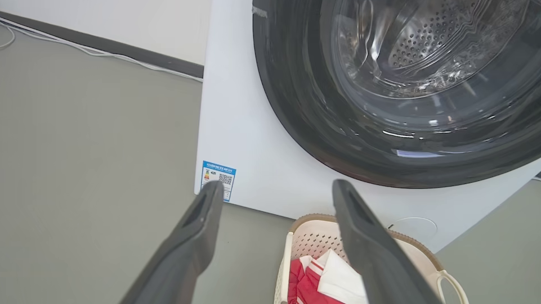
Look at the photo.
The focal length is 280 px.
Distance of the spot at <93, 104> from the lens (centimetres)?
84.7
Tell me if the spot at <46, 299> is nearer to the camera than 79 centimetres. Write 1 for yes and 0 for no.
1
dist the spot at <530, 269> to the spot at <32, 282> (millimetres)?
1188
